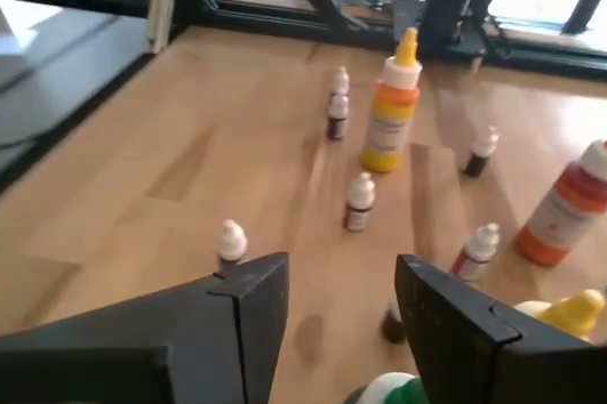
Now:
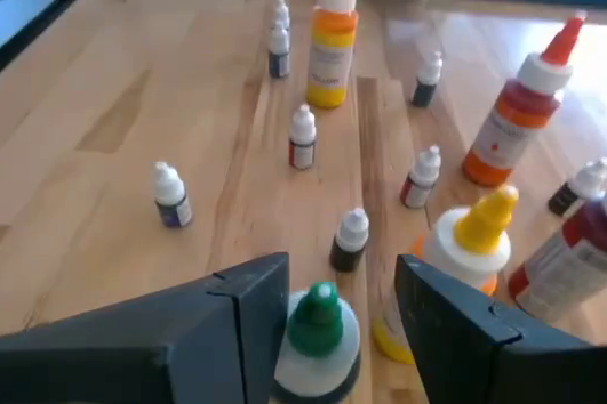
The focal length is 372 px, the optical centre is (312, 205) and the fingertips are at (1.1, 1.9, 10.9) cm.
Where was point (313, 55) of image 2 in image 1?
[372, 123]
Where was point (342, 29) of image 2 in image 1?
[403, 102]
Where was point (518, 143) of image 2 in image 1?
[578, 226]
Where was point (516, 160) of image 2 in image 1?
[574, 242]
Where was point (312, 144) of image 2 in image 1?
[368, 209]
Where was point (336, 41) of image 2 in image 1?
[396, 113]
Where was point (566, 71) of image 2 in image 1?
out of view
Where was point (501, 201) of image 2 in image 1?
[587, 304]
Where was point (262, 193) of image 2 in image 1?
[315, 253]
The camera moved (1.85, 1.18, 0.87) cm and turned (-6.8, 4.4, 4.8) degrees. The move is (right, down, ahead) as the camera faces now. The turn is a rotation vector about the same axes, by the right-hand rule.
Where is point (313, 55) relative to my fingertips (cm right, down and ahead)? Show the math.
Match in image 1: (372, 123)
Lens distortion: small
Corrected for the turn = (372, 123) rotated by (6.8, -4.4, -4.8) degrees = (335, 72)
Parallax in x = 335 − 313 = 22 px
Pixels from centre = 335 − 312 = 23 px
Depth = (focal length × move right − pixels from centre × move ahead) / parallax = (372 × 1.85 − 23 × 0.87) / 22 = (688.2 − 20.01) / 22 = 668.19 / 22 = 30.4 cm
Right of the camera = (x − centre x) × depth / focal length = (313 − 312) × 30.4 / 372 = 0.1 cm
Down from the camera = (y − centre y) × depth / focal length = (55 − 205) × 30.4 / 372 = -12.3 cm
From the fingertips = (right, down, depth) − fingertips = (0.1, -12.3, 30.4) − (1.1, 1.9, 10.9) = (-1.0, -14.2, 19.5) cm
If I closed now, would that point be between the fingertips? no
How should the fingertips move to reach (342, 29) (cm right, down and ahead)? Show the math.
Match in image 1: (403, 102)
Lens distortion: small
Corrected for the turn = (403, 102) rotated by (6.8, -4.4, -4.8) degrees = (365, 48)
Parallax in x = 365 − 342 = 23 px
Pixels from centre = 365 − 312 = 53 px
Depth = (focal length × move right − pixels from centre × move ahead) / parallax = (372 × 1.85 − 53 × 0.87) / 23 = (688.2 − 46.11) / 23 = 642.09 / 23 = 27.9 cm
Right of the camera ≈ 2.3 cm
Down from the camera ≈ -13.4 cm
From the fingertips = (right, down, depth) − fingertips = (2.3, -13.4, 27.9) − (1.1, 1.9, 10.9) = (1.2, -15.3, 17.0) cm
If I closed now, would that point be between the fingertips? no
